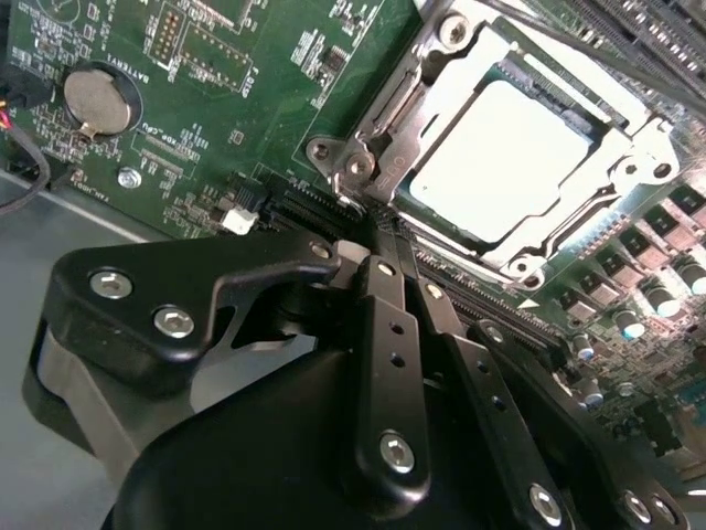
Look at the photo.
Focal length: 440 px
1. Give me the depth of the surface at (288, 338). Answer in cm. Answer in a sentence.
The distance between the lens and the surface at (288, 338) is 10.7 cm.
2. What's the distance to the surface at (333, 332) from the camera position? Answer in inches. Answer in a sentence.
The z-distance from the camera to the surface at (333, 332) is 4.4 in.
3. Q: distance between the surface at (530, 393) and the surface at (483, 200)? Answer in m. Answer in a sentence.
The direct distance between the surface at (530, 393) and the surface at (483, 200) works out to 0.064 m.
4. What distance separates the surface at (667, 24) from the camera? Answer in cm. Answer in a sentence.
The surface at (667, 24) sits 11.4 cm from the camera.
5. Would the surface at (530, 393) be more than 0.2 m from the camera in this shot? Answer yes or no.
No.
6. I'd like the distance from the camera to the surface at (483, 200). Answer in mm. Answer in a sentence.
The surface at (483, 200) is at a depth of 141 mm.
